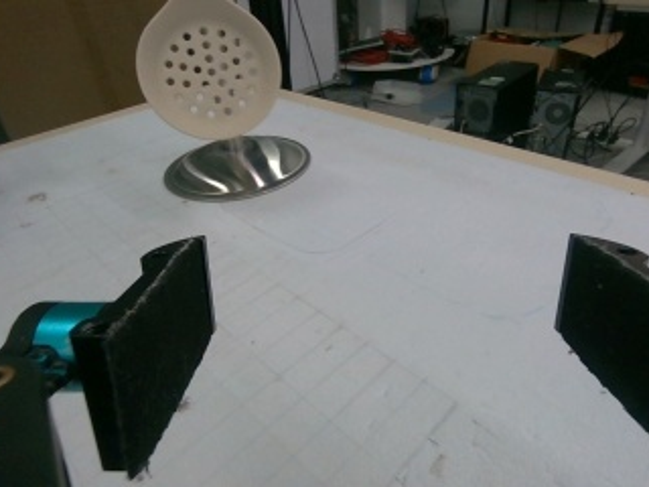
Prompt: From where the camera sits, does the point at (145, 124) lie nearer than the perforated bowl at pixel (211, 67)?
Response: No

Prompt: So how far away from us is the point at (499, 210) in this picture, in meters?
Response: Approximately 0.346 meters.

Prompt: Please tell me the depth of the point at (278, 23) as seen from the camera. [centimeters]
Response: 145.6 centimeters from the camera.

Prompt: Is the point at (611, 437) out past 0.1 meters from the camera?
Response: Yes

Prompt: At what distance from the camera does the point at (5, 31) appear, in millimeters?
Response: Estimated at 1560 millimeters.

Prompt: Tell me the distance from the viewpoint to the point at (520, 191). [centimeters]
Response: Its depth is about 36.5 centimeters.

